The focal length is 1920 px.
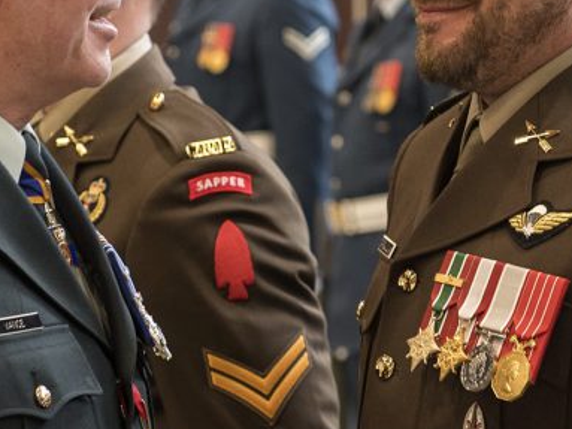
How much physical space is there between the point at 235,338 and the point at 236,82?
4155 millimetres

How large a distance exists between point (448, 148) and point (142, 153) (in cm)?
52

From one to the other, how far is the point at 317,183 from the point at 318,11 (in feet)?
1.95

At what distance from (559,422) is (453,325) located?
0.54ft

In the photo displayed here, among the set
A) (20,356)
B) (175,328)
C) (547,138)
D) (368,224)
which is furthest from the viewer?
(368,224)

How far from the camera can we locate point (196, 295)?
248cm

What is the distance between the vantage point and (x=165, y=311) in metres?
2.48

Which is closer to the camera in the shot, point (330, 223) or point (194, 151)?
point (194, 151)

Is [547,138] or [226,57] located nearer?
[547,138]

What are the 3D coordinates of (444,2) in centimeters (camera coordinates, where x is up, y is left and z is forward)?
(24, -18, 213)

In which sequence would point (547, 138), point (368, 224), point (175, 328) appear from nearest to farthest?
point (547, 138) → point (175, 328) → point (368, 224)

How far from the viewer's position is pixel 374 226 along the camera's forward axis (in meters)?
5.81

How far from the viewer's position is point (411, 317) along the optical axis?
2.11m

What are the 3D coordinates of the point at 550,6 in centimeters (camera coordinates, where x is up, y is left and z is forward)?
(23, -29, 210)

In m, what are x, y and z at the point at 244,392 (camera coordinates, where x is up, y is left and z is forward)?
(-0.23, 0.05, 2.48)

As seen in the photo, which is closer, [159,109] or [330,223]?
[159,109]

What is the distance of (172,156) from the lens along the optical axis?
8.46ft

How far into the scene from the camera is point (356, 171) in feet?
19.5

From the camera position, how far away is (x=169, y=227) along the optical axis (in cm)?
251

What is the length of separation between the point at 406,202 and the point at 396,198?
5 centimetres

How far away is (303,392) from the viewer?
2547 millimetres

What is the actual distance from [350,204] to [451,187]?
12.5ft

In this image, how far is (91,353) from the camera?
179cm
